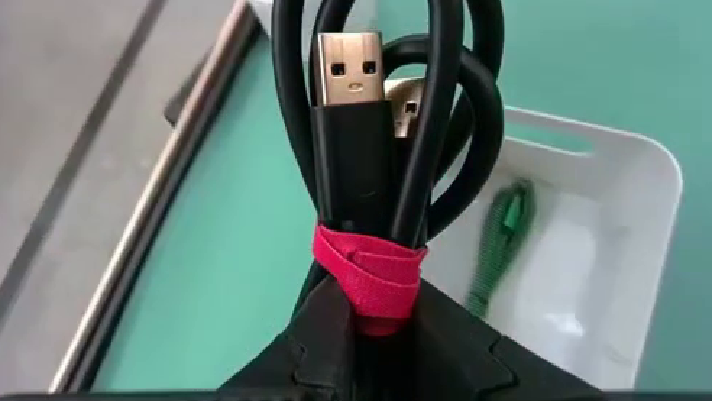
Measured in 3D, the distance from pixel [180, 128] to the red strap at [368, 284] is 37 cm.
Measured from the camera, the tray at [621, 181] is 29 cm away.
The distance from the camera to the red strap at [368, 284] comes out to 8 cm.
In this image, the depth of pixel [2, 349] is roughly 149 cm.
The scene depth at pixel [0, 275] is 159 cm.
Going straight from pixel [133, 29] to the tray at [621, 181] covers 195 cm.
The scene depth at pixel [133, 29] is 181 cm.
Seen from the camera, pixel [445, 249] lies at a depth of 34 cm.
